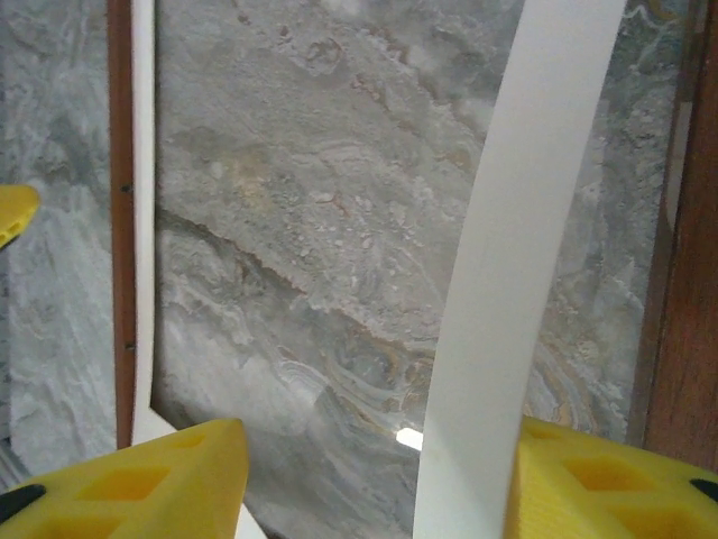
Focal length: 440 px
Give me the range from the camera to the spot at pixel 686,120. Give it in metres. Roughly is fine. approx. 0.13 metres
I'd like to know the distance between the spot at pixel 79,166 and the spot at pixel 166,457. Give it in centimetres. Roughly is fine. approx. 37 centimetres
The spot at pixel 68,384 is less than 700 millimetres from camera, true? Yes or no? yes
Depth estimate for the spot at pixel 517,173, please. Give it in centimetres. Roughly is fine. approx. 9 centimetres
